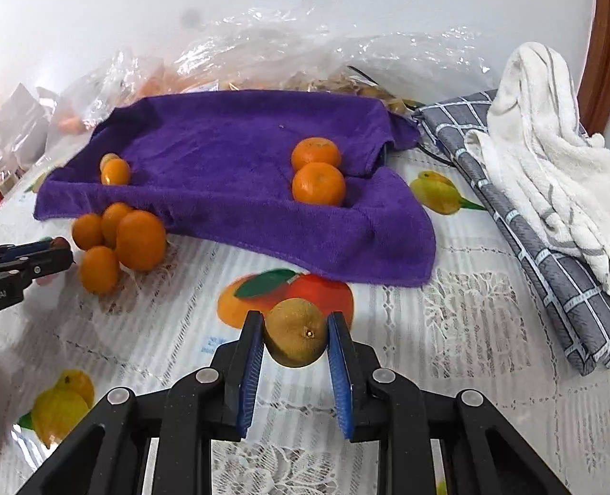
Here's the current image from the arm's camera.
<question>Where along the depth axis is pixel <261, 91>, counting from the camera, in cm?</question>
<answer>Looks like 32.0 centimetres.</answer>
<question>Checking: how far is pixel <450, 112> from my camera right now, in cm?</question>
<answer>Maybe 27.9 centimetres.</answer>
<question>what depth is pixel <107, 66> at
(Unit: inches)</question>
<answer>That's 13.1 inches.</answer>
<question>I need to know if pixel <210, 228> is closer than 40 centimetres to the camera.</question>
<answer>yes</answer>
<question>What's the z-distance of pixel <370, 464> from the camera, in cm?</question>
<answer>About 11.4 centimetres.</answer>
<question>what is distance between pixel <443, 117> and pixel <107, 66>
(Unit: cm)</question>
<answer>Approximately 50.1 centimetres.</answer>
